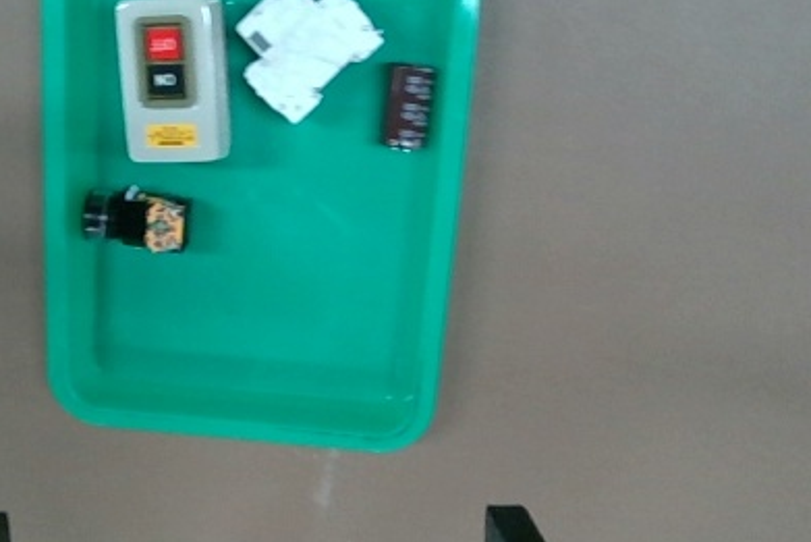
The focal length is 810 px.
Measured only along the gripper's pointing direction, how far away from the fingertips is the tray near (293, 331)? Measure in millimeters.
391 mm
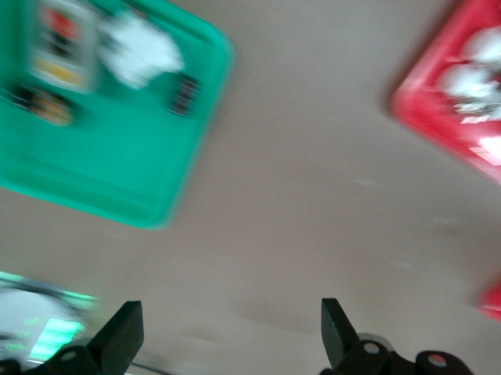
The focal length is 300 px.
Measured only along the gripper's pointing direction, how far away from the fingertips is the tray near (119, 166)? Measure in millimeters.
321 mm
